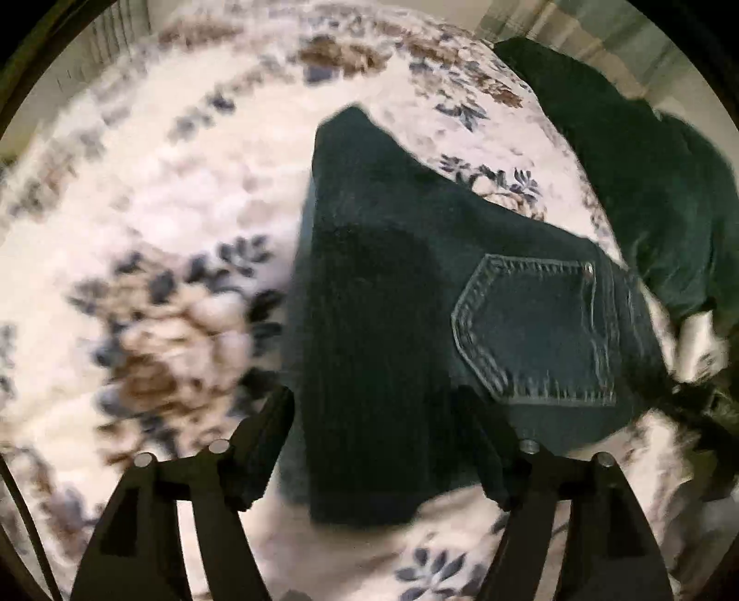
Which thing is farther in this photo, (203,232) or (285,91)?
(285,91)

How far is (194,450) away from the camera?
139 millimetres

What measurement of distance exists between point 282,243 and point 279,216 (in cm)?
2.3

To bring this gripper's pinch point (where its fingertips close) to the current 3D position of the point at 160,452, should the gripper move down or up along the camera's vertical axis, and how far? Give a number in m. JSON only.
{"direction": "down", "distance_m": 0.055}

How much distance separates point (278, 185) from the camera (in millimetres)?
199

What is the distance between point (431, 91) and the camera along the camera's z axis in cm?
30.5

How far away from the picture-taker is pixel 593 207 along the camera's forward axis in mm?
344

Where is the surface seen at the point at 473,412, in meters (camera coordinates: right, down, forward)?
(0.036, 0.035, 0.092)

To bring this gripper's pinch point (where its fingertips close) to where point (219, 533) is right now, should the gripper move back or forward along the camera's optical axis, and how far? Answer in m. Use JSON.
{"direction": "back", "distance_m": 0.091}

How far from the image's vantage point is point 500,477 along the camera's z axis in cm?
6.4

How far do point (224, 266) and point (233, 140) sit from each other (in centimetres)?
13.2

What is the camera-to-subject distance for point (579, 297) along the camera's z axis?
0.520 ft

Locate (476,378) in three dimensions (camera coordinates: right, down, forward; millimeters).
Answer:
(51, 32, 130)

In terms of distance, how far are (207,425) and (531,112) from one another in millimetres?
674

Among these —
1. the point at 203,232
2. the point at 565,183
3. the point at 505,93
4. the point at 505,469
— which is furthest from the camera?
the point at 505,93

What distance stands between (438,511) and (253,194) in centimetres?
27.7

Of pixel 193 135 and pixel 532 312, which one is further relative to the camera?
pixel 193 135

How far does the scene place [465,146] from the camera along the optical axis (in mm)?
278

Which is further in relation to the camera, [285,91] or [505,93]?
[505,93]

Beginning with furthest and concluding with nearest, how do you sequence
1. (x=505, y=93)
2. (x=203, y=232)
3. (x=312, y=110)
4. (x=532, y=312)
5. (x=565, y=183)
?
1. (x=505, y=93)
2. (x=565, y=183)
3. (x=312, y=110)
4. (x=203, y=232)
5. (x=532, y=312)

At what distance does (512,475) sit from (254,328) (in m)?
0.159

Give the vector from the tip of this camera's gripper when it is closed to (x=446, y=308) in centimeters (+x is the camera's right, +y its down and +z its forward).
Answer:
(3.8, -3.8, 0.9)

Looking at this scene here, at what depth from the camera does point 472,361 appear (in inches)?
5.23

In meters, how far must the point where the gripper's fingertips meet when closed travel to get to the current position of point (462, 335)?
0.052

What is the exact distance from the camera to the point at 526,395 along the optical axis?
5.00 inches

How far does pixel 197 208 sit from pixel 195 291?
68 millimetres

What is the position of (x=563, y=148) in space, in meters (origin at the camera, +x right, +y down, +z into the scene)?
(0.365, -0.314, 0.379)
